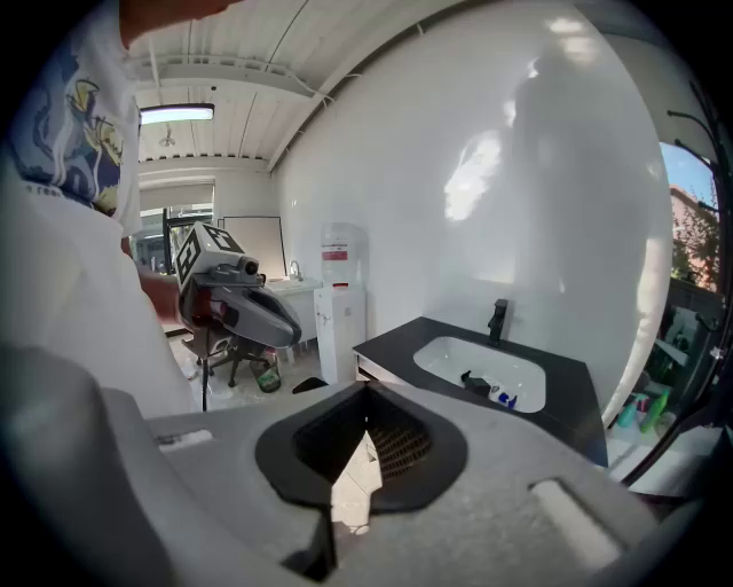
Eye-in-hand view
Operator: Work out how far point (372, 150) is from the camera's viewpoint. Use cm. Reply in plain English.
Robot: Point (372, 150) appears at a camera distance of 90.3 centimeters.
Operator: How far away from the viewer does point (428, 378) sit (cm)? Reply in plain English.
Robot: Measured from the camera, point (428, 378) is 44.3 centimeters away.
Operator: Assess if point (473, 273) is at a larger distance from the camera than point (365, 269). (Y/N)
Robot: N.
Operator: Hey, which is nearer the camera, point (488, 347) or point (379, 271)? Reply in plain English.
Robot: Of point (488, 347) and point (379, 271), nearest the camera position is point (488, 347).
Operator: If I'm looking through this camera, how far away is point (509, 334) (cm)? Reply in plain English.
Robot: From the lens, point (509, 334) is about 59.5 centimeters away.
